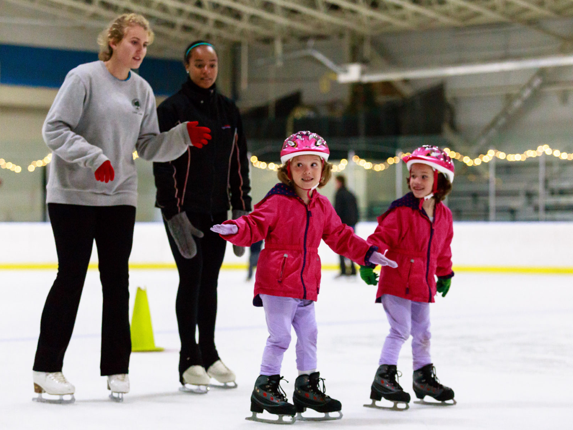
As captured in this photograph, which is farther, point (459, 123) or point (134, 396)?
point (459, 123)

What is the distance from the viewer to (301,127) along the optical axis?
107 feet

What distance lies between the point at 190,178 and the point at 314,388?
1.17 m

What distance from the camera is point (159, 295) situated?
1387 centimetres

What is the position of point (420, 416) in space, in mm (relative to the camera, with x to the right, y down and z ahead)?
(428, 642, 5041)

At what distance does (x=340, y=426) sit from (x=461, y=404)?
782 mm

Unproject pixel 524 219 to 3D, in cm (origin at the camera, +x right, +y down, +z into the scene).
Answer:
(298, 6, 1973)

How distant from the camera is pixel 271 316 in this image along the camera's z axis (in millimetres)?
4922

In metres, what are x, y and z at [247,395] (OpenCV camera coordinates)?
(-0.14, 0.64, 5.58)

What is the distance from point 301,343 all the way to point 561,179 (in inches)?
593

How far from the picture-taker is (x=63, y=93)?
5.25 meters

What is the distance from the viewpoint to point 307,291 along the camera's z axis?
492 centimetres

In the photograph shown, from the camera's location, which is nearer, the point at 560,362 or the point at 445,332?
the point at 560,362

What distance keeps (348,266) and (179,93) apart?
12.7 meters

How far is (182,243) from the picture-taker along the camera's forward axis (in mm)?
5580

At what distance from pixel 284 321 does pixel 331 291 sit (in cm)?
1005

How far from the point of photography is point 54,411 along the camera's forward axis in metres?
5.01

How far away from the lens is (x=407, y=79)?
35798 millimetres

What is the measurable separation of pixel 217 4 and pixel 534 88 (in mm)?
7111

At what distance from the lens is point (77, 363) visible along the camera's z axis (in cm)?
692

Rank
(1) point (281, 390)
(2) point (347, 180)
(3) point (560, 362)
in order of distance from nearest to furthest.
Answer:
(1) point (281, 390) → (3) point (560, 362) → (2) point (347, 180)

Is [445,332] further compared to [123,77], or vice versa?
[445,332]

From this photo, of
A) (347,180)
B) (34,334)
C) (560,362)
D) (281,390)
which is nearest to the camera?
(281,390)
